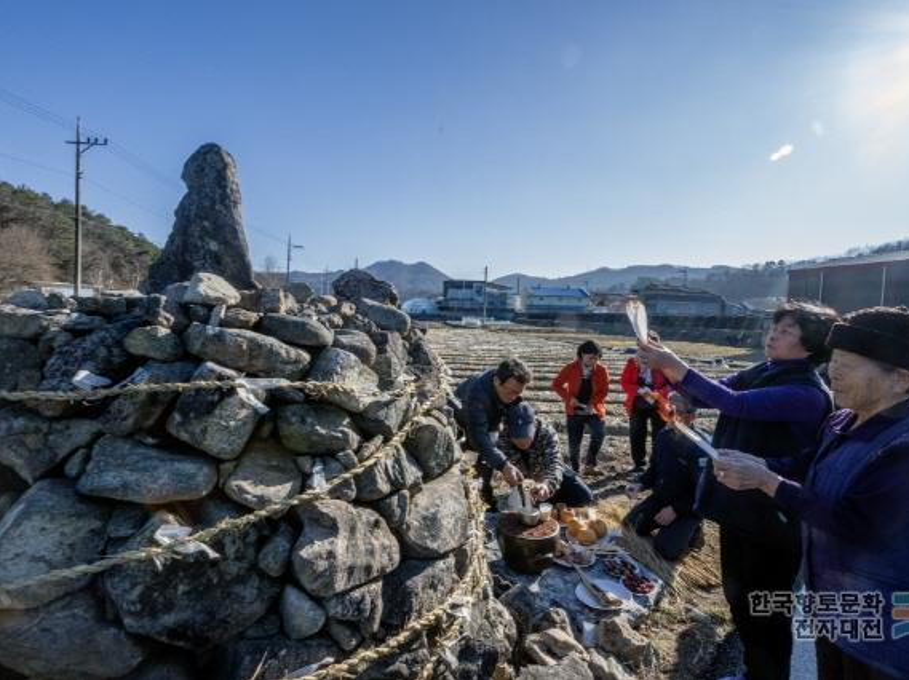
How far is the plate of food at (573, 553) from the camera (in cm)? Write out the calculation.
Opposite edges: (555, 550), (595, 561)
Physical size ≈ 37.5 cm
Size in pixels = √((595 − 555)² + (561 − 550)²) = 41 px
Focal length ≈ 530 px
Distance = focal length × physical size ÷ size in pixels = 530 × 37.5 ÷ 41 = 484.8 cm
